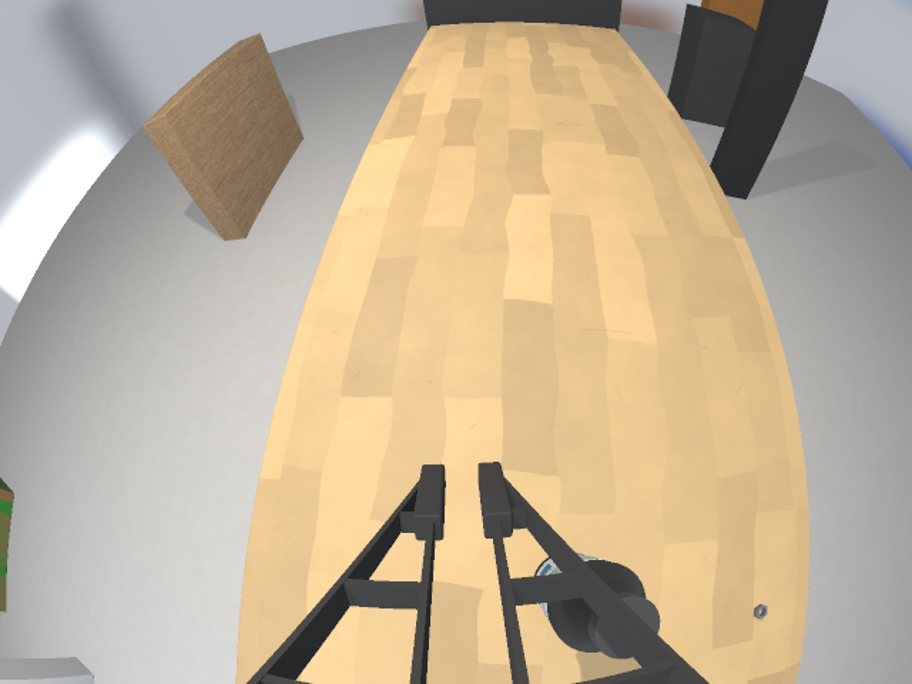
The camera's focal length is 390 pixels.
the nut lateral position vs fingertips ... 28 cm to the right
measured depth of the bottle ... 15 cm
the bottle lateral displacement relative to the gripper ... 6 cm to the right
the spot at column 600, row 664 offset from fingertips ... 12 cm to the right; 24 cm down; 7 cm forward
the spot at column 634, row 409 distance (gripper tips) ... 26 cm
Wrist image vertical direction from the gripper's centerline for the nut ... Down
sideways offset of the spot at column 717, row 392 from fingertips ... 26 cm to the right
